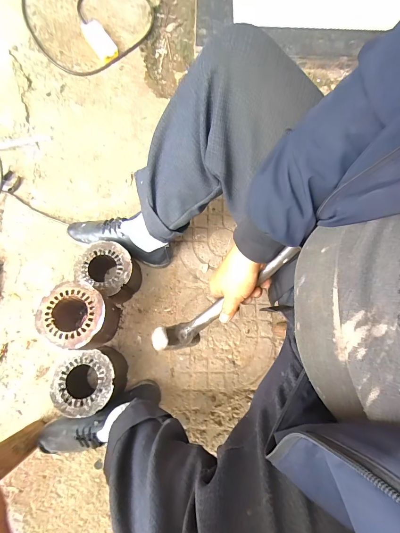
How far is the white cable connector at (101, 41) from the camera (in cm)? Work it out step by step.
Edges: (81, 22), (110, 61)
Physical size ≈ 15.5 cm
Apparent size = √((110 - 81)² + (61 - 22)²) = 49 px
Focal length ≈ 280 px
Distance from the camera = focal length × physical size / apparent size = 280 × 15.5 / 49 = 88.6 cm
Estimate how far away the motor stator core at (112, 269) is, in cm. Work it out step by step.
Edges: (82, 254), (140, 288)
Physical size ≈ 16.4 cm
Apparent size = √((140 - 82)² + (288 - 254)²) = 67 px
Distance from the camera = focal length × physical size / apparent size = 280 × 16.4 / 67 = 68.5 cm
